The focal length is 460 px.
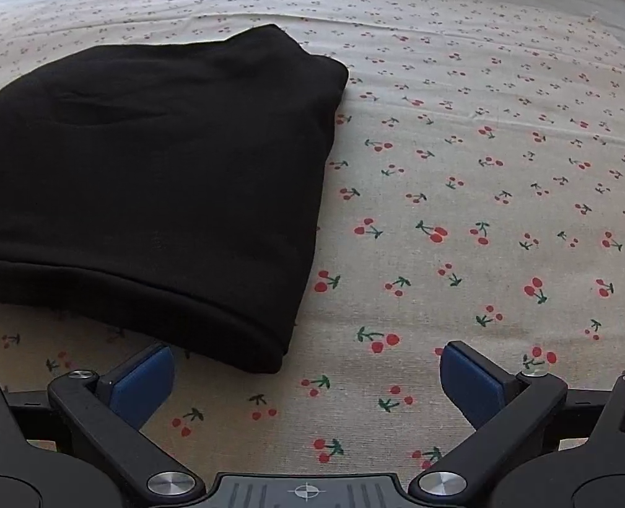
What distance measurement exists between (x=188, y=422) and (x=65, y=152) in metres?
0.182

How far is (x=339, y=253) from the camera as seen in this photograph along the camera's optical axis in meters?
0.240

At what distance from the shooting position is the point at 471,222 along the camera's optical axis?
256mm

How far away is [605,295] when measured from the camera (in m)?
0.219

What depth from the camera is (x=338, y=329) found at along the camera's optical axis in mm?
208

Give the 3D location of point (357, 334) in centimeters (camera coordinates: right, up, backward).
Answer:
(2.0, -3.6, -20.7)

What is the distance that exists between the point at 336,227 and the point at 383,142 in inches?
3.59

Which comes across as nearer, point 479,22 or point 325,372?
point 325,372

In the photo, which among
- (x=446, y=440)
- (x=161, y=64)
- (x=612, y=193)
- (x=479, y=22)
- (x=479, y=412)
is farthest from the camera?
(x=479, y=22)

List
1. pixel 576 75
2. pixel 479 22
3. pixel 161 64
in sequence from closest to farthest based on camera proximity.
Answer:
pixel 161 64 → pixel 576 75 → pixel 479 22

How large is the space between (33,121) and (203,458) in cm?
24.0

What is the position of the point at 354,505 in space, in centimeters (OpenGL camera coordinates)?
(0.6, -3.3, -5.4)

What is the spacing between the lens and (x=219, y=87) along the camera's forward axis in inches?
12.41

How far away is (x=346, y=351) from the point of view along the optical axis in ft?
0.660

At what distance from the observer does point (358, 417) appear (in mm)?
180

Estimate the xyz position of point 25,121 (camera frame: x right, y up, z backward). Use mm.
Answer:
(-191, 87, -256)

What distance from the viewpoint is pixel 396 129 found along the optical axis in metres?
0.323

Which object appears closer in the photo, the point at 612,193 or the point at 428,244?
the point at 428,244

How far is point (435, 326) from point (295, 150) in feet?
0.414

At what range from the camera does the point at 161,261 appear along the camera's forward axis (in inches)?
7.56

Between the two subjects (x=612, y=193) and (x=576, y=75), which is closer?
(x=612, y=193)

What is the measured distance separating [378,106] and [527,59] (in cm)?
23.2

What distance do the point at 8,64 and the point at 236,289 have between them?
1.660 ft
